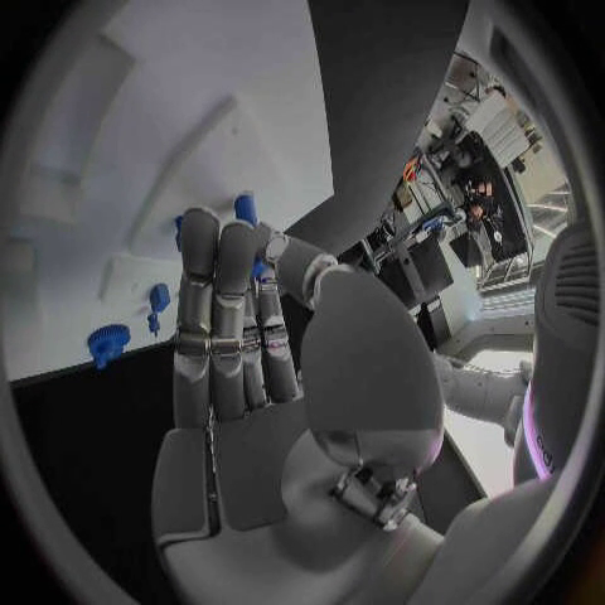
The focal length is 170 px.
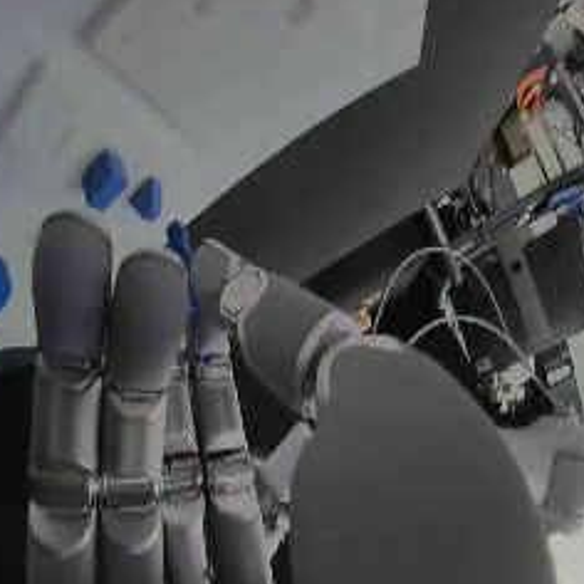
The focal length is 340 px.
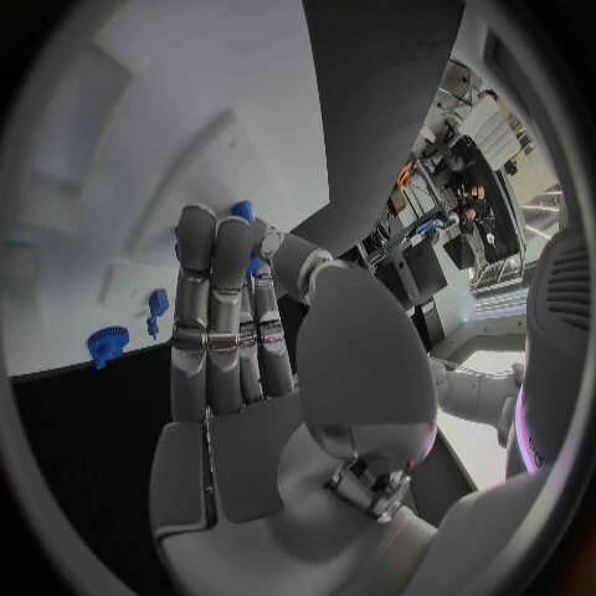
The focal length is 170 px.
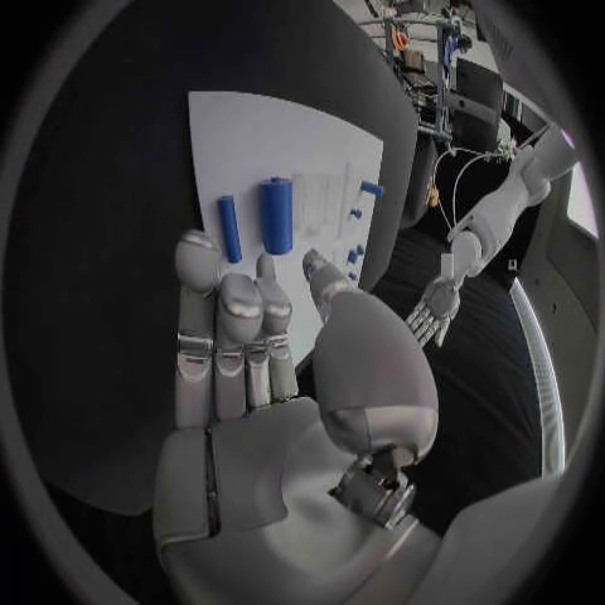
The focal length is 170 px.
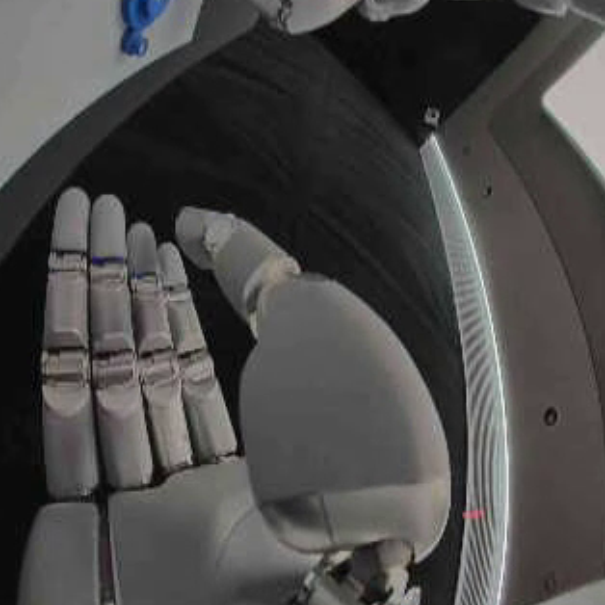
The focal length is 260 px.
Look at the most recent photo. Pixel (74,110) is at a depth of 13.1 cm.
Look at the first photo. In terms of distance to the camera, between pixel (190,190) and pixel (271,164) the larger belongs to pixel (271,164).
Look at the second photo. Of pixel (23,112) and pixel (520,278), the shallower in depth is pixel (23,112).
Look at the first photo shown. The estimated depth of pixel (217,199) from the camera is 10.8 cm.
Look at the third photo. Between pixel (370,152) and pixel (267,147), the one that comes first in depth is pixel (267,147).
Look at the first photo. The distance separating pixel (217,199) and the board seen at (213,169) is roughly 2.4 cm.
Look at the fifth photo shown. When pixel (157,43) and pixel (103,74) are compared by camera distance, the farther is pixel (157,43).
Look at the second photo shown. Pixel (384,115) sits 28.4 cm from the camera.
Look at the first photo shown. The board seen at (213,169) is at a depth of 8.6 cm.
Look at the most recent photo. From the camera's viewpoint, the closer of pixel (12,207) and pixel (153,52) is pixel (12,207).
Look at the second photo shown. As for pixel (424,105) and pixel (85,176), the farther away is pixel (424,105).
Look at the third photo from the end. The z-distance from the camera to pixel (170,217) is 8.8 cm.
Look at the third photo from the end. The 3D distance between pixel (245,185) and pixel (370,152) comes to 14.6 cm.
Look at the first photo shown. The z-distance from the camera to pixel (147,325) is 19.0 cm.
